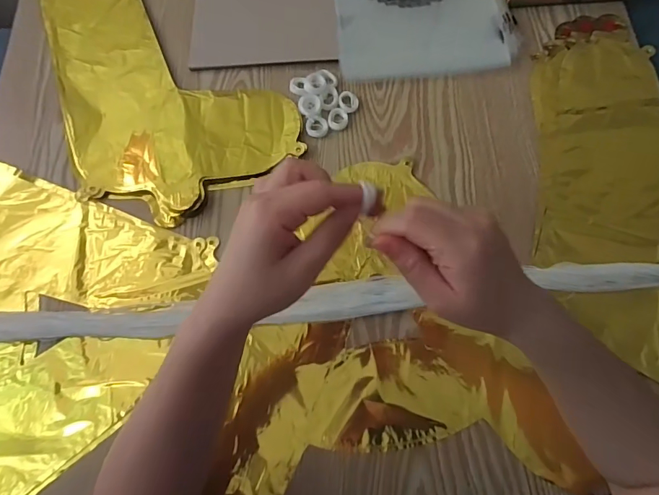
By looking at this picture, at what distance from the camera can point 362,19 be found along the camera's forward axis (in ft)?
1.766

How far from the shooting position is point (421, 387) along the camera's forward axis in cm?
41.3

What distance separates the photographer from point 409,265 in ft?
0.814

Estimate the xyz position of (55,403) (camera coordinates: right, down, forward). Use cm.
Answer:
(-26.1, 14.9, 44.3)

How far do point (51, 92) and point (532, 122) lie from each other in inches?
23.08

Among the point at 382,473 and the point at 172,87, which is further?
the point at 172,87

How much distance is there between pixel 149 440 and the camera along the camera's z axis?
30.6 centimetres

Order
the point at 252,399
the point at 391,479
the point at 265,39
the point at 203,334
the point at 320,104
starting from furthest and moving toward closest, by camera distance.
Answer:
the point at 265,39
the point at 320,104
the point at 252,399
the point at 391,479
the point at 203,334

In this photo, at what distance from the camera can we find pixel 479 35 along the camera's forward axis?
516mm

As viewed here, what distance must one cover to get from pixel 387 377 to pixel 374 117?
0.954 feet

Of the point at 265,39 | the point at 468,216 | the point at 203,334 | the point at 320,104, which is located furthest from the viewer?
the point at 265,39

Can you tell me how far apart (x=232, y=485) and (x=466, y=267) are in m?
0.307

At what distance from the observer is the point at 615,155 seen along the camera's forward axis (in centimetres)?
44.9

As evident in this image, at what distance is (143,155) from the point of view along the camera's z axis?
1.676ft

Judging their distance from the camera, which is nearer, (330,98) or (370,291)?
(370,291)

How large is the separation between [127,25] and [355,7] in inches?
11.80

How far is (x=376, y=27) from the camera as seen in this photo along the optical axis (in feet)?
1.755

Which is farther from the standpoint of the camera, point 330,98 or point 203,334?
point 330,98

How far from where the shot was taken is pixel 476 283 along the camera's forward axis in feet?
0.763

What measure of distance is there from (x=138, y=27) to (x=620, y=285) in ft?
2.121

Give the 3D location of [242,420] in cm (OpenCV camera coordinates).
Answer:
(-8.1, 16.4, 42.6)

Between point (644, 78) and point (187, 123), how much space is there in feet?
1.782

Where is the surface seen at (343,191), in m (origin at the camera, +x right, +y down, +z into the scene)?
(0.009, -0.033, 0.254)
